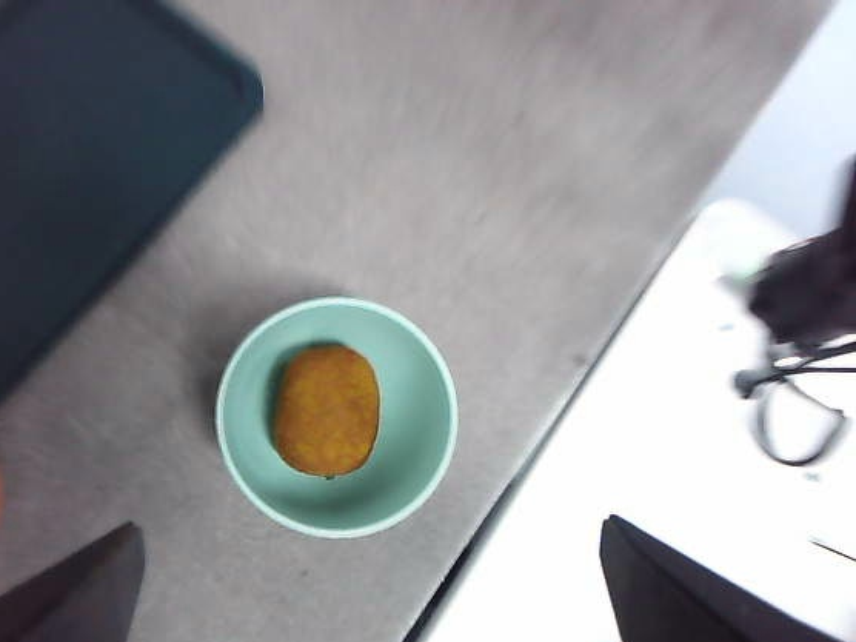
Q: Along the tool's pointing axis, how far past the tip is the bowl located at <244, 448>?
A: About 22.5 centimetres.
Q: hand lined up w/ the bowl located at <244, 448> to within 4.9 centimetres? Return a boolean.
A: False
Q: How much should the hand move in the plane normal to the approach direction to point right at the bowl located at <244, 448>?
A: 7.0 centimetres left and 9.6 centimetres down.
